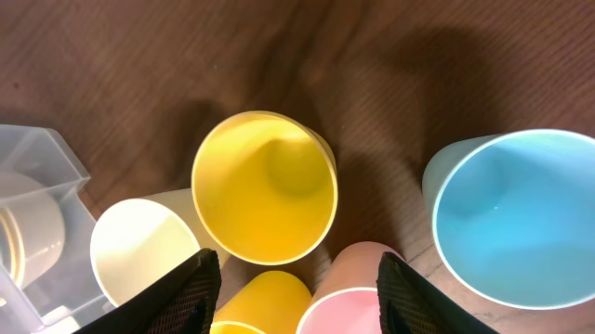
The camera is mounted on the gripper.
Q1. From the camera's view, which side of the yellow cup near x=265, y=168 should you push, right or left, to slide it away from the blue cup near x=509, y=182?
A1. Right.

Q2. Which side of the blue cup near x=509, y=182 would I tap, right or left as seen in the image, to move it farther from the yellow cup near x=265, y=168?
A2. Left.

